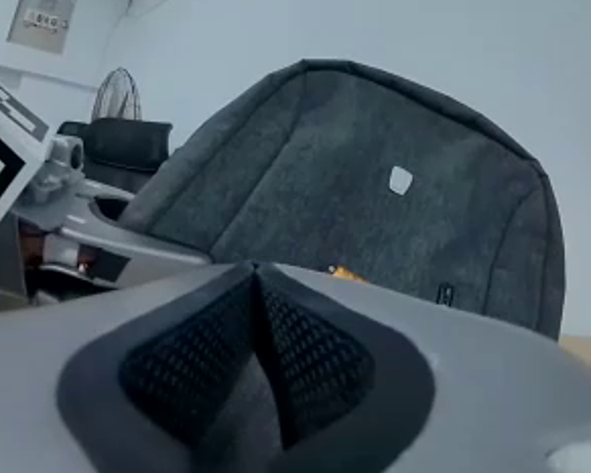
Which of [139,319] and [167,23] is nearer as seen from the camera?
[139,319]

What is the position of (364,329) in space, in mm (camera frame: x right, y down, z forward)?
(17, 24, 81)

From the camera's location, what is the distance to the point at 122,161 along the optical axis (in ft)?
2.783

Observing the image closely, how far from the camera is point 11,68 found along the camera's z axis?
1407 mm

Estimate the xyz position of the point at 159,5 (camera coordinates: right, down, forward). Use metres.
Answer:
(-0.900, -1.459, 1.477)

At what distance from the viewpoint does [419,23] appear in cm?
69.4

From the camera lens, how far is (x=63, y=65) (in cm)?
168.1

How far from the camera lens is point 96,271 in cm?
16.5

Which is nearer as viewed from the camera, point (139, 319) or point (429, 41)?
point (139, 319)

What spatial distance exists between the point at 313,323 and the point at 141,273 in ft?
0.419

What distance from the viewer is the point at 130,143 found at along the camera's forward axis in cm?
82.2

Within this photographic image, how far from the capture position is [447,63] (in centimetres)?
68.6

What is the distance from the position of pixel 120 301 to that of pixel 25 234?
0.113 metres

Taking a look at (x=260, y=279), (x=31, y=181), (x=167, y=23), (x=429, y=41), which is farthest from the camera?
(x=167, y=23)

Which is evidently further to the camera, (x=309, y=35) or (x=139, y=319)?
(x=309, y=35)

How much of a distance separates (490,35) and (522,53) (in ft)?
0.313

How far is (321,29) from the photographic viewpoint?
0.874 m

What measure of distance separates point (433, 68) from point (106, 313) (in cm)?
88.8

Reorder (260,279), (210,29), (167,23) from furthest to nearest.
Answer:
1. (167,23)
2. (210,29)
3. (260,279)

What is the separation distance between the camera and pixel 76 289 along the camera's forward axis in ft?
0.549

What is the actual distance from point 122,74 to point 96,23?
1.396 m

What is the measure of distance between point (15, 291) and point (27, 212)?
0.164 feet

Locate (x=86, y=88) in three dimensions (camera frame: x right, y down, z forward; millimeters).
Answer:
(-1673, -1055, 1889)
